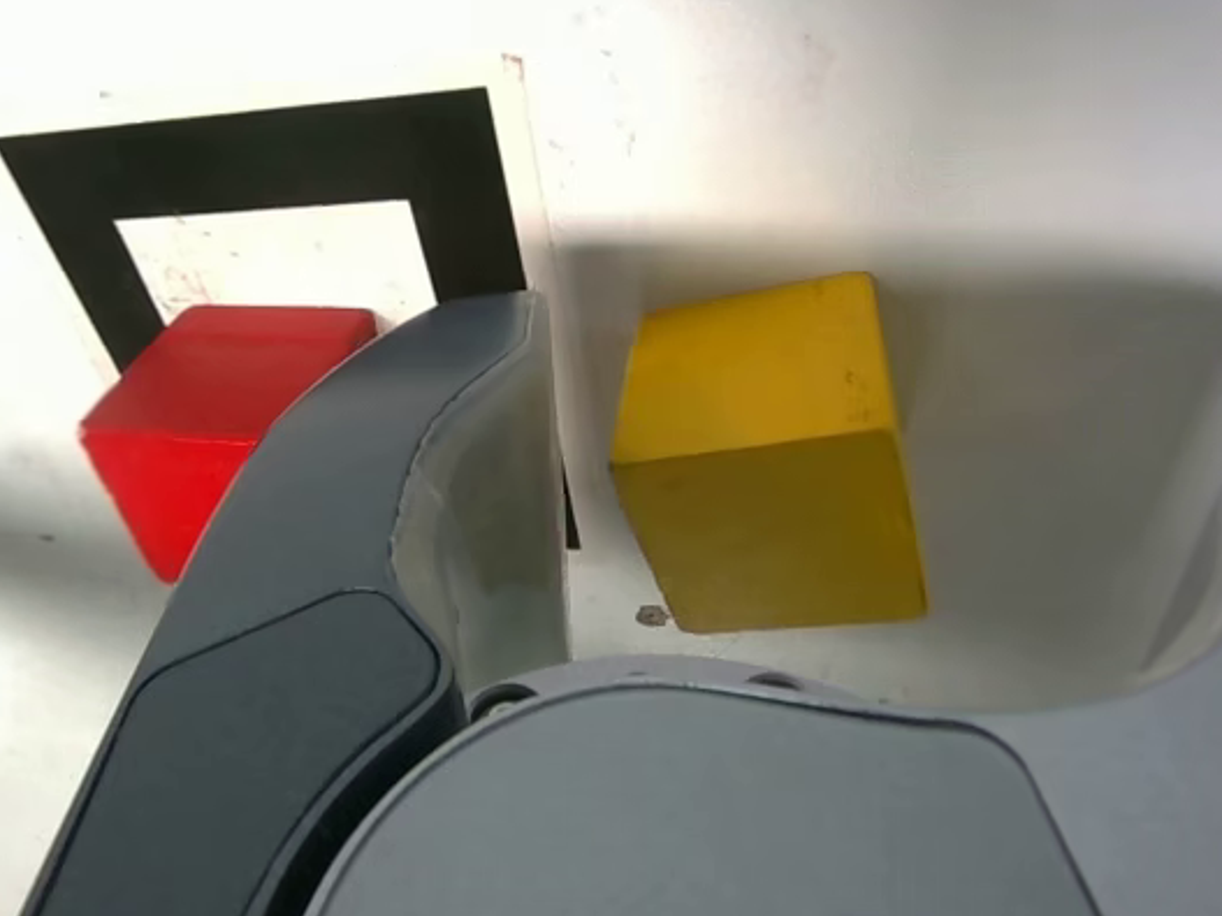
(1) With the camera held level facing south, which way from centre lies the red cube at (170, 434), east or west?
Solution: east
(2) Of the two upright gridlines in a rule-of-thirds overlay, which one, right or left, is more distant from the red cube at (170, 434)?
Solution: right
